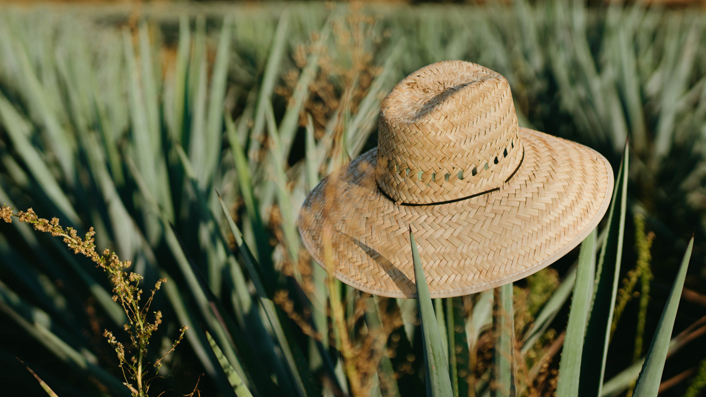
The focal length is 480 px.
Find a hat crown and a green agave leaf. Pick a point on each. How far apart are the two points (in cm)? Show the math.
Hat crown: at (447, 134), depth ~ 54.9 cm
Green agave leaf: at (604, 290), depth ~ 65.5 cm
Difference in the image plane ~ 30.9 cm
Depth difference = 65.5 - 54.9 = 10.6 cm
Straight-line distance = sqrt(difference in the image plane**2 + depth difference**2) = sqrt(30.9**2 + 10.6**2) = 32.7 cm
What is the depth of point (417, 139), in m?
0.555
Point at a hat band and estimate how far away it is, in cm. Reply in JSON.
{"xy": [455, 200], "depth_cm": 57.8}
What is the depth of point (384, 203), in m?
0.607
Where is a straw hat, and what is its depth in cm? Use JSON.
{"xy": [453, 192], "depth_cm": 57.3}
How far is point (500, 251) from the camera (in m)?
0.522
